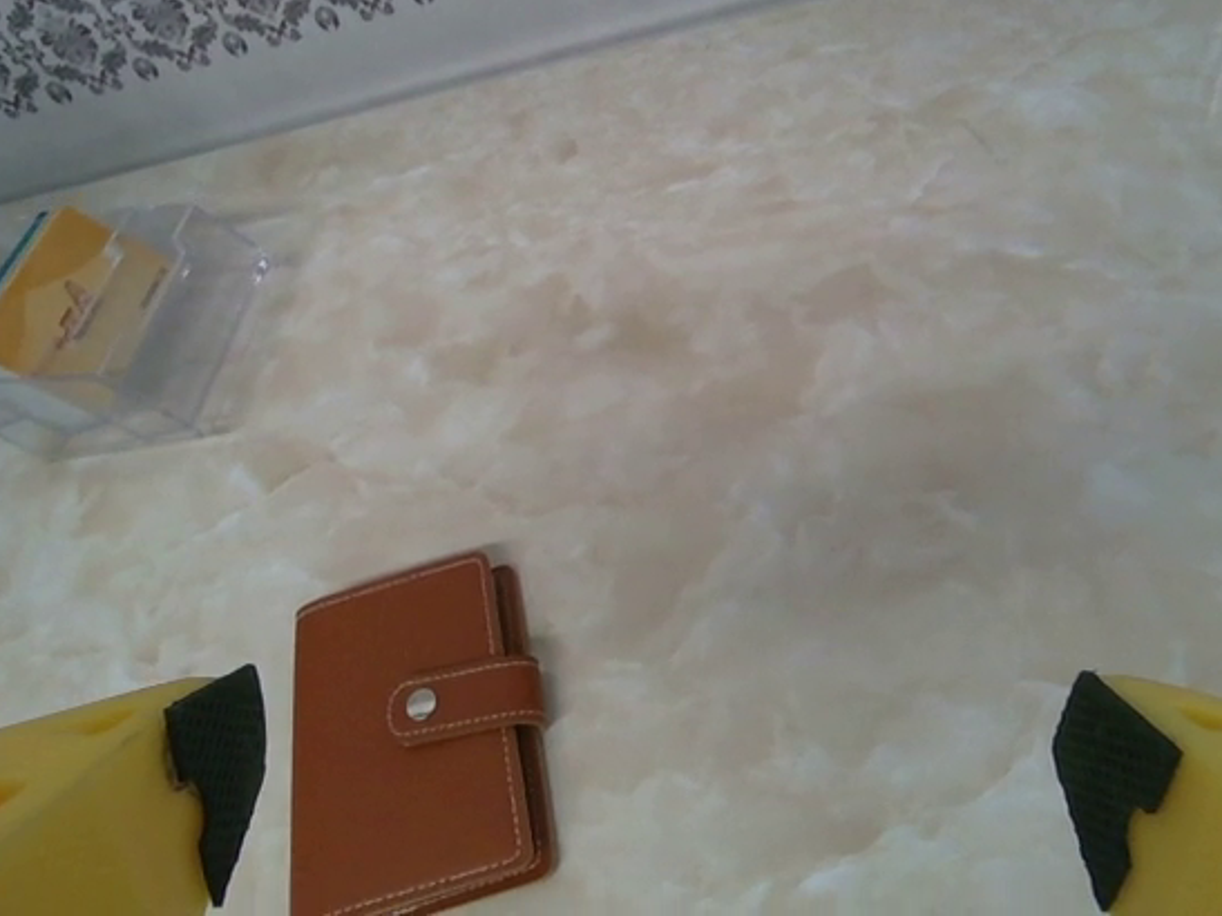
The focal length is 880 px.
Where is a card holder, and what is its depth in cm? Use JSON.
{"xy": [418, 709], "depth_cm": 26.9}
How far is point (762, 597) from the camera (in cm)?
28.8
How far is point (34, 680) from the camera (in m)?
0.333
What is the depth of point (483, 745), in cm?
26.3
